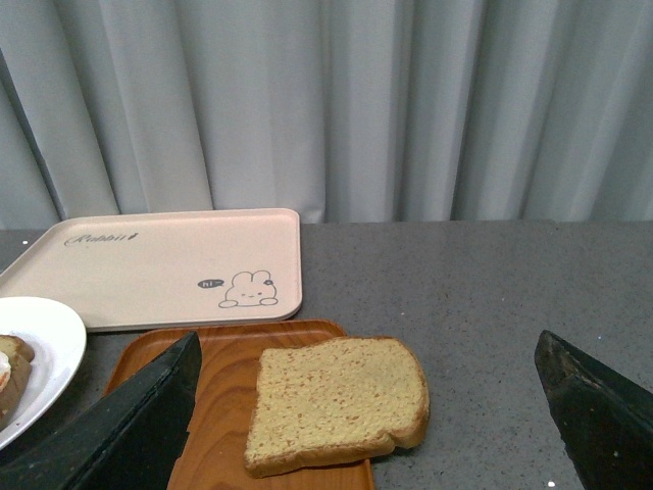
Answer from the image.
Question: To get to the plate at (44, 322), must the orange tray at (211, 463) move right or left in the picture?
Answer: Left

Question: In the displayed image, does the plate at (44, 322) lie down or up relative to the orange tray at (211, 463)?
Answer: Up

